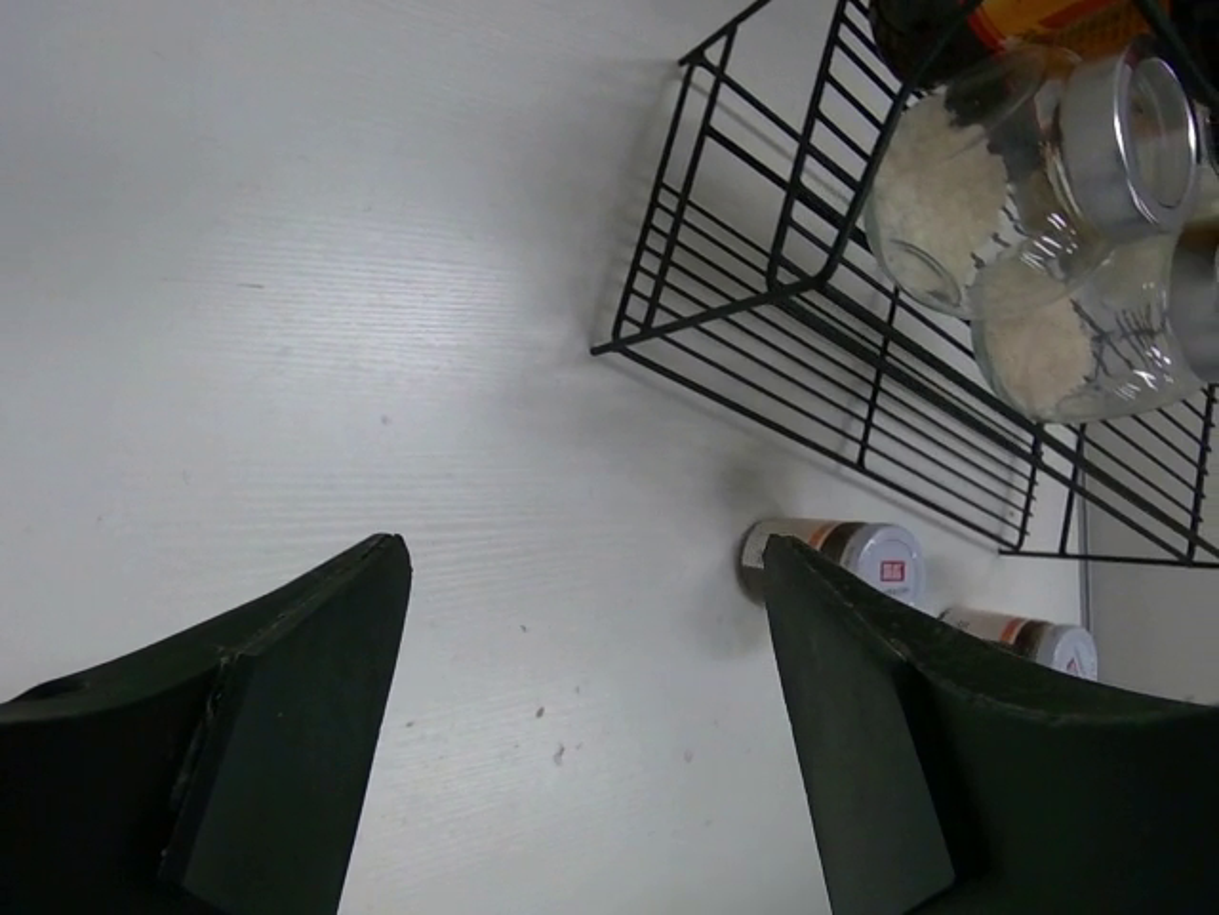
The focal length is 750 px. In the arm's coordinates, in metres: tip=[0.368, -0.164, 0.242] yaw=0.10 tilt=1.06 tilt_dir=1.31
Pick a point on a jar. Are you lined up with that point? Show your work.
Jar: pixel (1042, 161)
Going straight down, the gripper lands at: (338, 530)
Gap right in the image ≈ 0.186 m
Gap up in the image ≈ 0.130 m
Image right, in the arm's axes = (cos(yaw), sin(yaw)) = (cos(0.10), sin(0.10)) = (0.995, 0.100)
Image up, in the arm's axes = (-sin(yaw), cos(yaw)) = (-0.100, 0.995)
Move = gap right · image right + gap up · image up = 0.186 · (0.995, 0.100) + 0.130 · (-0.100, 0.995) = (0.172, 0.148) m
New position = tip + move = (0.368, -0.164) + (0.172, 0.148) = (0.540, -0.016) m
Distance to move = √(0.172² + 0.148²) = 0.227 m
Lined up (within 0.02 m)? 0.227 ≥ 0.02, so no
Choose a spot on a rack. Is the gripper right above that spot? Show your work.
Rack: pixel (759, 304)
Going straight down, the gripper lands at: (338, 530)
Gap right in the image ≈ 0.138 m
Gap up in the image ≈ 0.094 m
Image right, in the arm's axes = (cos(yaw), sin(yaw)) = (cos(0.10), sin(0.10)) = (0.995, 0.100)
Image up, in the arm's axes = (-sin(yaw), cos(yaw)) = (-0.100, 0.995)
Move = gap right · image right + gap up · image up = 0.138 · (0.995, 0.100) + 0.094 · (-0.100, 0.995) = (0.128, 0.107) m
New position = tip + move = (0.368, -0.164) + (0.128, 0.107) = (0.496, -0.057) m
Distance to move = √(0.128² + 0.107²) = 0.167 m
Lined up (within 0.02 m)? 0.167 ≥ 0.02, so no
